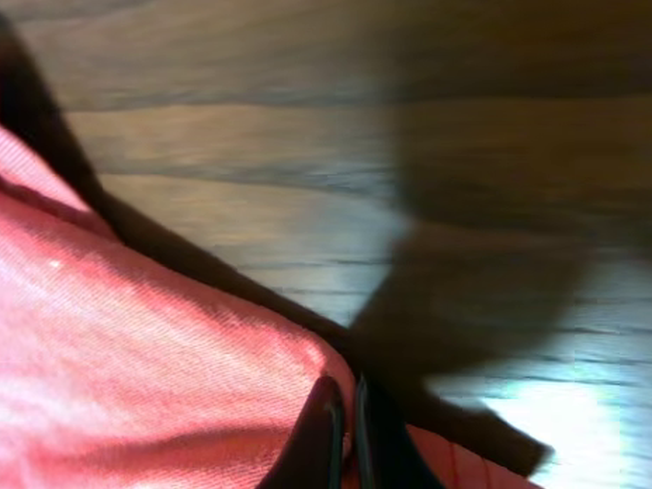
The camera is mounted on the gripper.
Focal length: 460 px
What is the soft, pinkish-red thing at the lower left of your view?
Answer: A piece of cloth.
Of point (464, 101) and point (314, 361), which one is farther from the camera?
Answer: point (314, 361)
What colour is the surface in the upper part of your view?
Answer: The surface is brown.
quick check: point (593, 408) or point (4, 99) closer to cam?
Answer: point (593, 408)
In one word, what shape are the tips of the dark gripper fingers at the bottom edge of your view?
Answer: Pointed
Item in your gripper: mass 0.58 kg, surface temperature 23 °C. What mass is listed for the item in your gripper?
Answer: 0.58 kg
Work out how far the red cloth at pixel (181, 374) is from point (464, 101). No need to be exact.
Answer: approx. 9 cm
